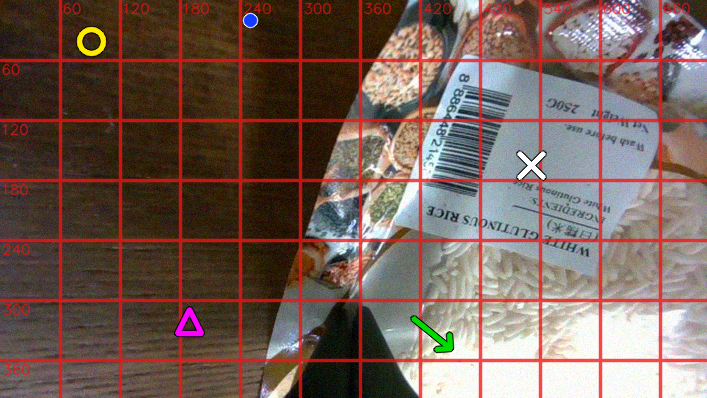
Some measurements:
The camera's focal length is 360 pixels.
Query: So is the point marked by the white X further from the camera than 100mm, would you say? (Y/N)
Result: N
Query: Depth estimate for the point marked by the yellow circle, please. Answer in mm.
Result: approximately 61mm
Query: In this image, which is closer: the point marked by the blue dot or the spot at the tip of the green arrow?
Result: the point marked by the blue dot
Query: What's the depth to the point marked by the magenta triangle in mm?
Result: approximately 83mm
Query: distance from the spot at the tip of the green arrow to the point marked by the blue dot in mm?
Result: approximately 86mm
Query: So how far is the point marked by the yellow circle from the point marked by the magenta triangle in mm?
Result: approximately 60mm
